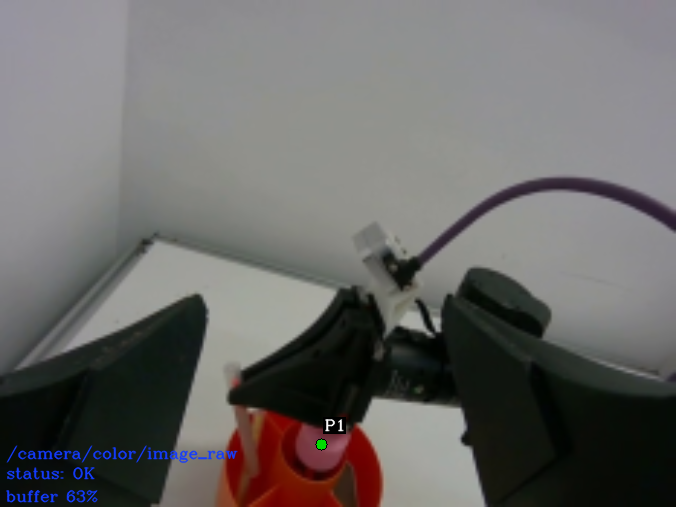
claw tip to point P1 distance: 9 inches
